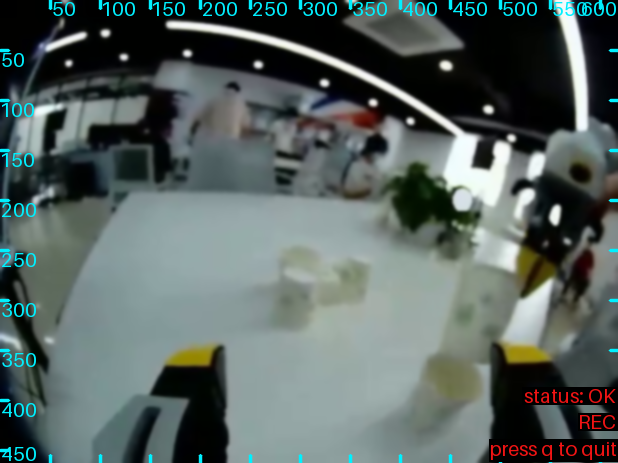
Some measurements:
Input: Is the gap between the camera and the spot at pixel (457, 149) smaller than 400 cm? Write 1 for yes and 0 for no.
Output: 0
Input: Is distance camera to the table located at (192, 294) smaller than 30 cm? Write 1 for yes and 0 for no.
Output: 0
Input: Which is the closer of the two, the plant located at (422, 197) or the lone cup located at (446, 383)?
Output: The lone cup
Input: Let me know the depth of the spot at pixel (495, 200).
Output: Roughly 415.2 cm
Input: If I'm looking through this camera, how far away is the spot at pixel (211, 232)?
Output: Roughly 64.0 cm
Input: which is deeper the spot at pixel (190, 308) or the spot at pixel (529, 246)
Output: The spot at pixel (190, 308)
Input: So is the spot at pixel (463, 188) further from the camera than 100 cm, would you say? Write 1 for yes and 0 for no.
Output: 0
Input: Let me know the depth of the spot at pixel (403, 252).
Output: Roughly 75.8 cm
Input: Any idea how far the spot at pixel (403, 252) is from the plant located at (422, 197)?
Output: Roughly 20.4 cm
